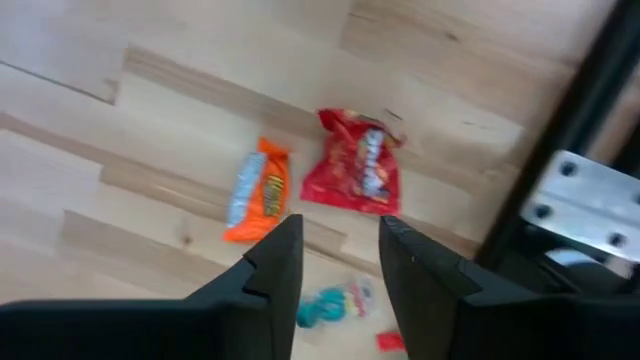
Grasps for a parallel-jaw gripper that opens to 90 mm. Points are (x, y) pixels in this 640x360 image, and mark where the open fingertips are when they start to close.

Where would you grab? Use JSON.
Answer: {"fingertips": [[222, 180], [303, 200]]}

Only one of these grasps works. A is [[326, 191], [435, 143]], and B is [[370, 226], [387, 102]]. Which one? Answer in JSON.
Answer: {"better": "B", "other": "slips"}

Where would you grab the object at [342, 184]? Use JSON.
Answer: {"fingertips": [[349, 219], [380, 108]]}

